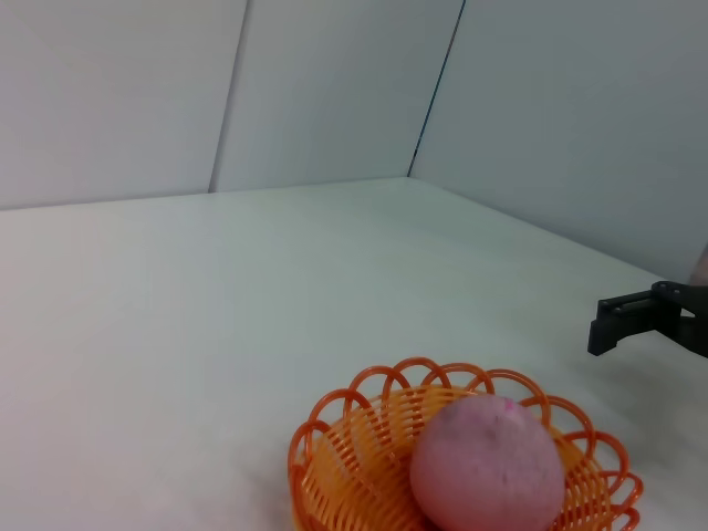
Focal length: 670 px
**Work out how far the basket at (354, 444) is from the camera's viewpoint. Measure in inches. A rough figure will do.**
11 inches

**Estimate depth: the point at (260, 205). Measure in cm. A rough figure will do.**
64 centimeters

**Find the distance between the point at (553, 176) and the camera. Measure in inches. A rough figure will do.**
32 inches

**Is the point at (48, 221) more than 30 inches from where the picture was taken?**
no

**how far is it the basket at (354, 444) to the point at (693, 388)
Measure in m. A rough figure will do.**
0.33 meters

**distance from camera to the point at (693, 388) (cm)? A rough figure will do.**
50 centimeters

